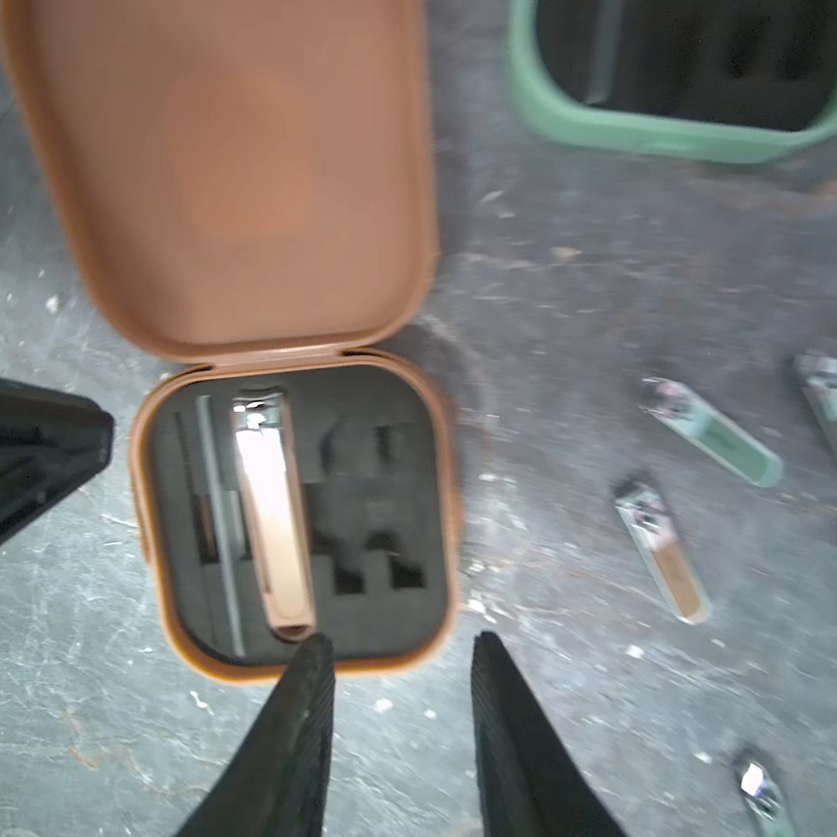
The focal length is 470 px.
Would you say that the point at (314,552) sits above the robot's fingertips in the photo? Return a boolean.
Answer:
true
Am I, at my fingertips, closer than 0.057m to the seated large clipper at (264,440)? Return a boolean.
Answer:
false
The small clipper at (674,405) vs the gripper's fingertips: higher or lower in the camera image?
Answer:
higher
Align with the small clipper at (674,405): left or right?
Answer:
right
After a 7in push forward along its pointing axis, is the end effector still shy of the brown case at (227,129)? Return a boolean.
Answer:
false
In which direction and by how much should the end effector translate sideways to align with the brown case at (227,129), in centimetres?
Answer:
left by 6.0cm
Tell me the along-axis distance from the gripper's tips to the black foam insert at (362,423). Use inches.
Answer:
3.5in
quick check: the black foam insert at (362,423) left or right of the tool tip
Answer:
left
